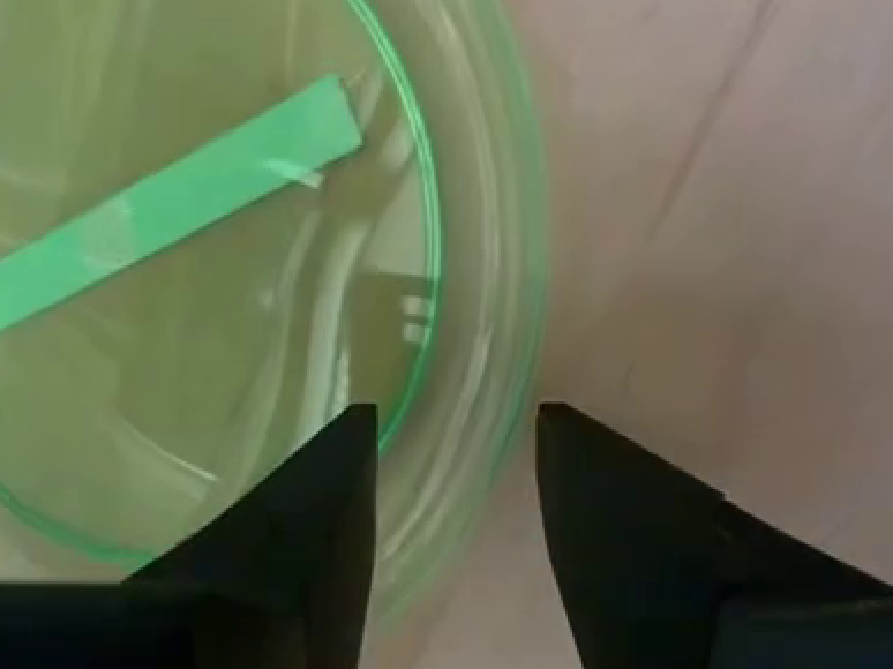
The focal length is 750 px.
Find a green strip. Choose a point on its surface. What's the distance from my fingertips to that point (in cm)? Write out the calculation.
Where the fingertips would meet: pixel (454, 433), depth ≈ 11.0 cm
Green strip: pixel (139, 215), depth ≈ 13.7 cm
Ahead = object depth − fingertip depth = 13.7 − 11.0 = 2.7 cm
Right of the fingertips ≈ -5.5 cm
Down from the fingertips ≈ -3.5 cm
Total distance = √(ahead² + right² + down²) = √(2.7² + (-5.5)² + (-3.5)²) = 7.1 cm
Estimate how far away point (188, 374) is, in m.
0.138
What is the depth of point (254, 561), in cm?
6.2
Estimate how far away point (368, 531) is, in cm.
8.8
